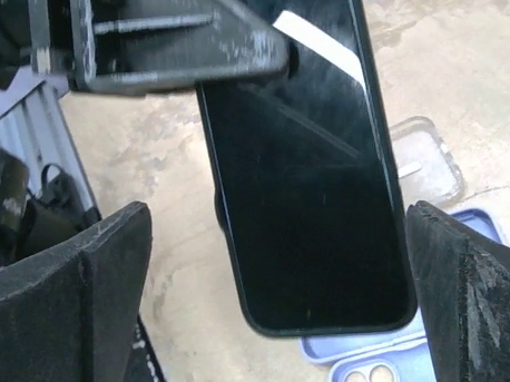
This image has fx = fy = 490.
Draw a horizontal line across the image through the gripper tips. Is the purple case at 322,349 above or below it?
In the image, the purple case at 322,349 is below the gripper tips.
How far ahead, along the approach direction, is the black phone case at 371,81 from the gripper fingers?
2.1 in more.
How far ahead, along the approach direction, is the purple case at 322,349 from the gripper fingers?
1.0 in more.
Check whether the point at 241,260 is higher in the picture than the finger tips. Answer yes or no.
No.
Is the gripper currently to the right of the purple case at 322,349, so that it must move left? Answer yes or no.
No.
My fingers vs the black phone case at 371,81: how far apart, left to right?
Approximately 1.3 in to the right.
